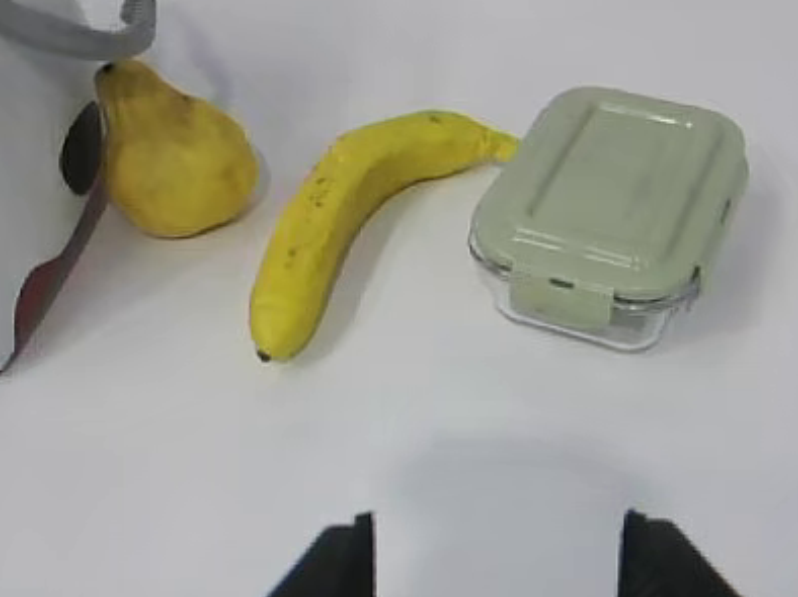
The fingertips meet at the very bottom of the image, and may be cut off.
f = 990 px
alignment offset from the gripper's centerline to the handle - Left 173 mm; up 34 mm.
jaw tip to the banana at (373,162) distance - 407 mm.
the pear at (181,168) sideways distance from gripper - Left 141 mm.
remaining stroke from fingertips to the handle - 332 mm.
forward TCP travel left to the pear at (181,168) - 379 mm.
